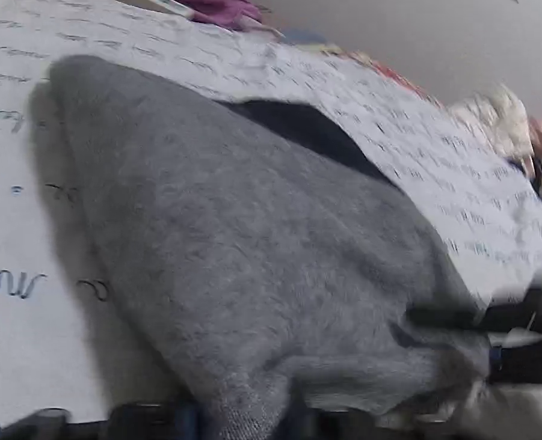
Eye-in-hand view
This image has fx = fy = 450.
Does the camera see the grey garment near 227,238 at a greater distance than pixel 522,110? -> no
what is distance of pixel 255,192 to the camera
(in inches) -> 7.3 inches
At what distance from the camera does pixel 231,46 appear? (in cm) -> 61.9 centimetres
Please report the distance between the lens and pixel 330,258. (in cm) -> 19.0 centimetres
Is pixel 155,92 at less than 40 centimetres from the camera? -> yes
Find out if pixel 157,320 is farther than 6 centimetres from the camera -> yes
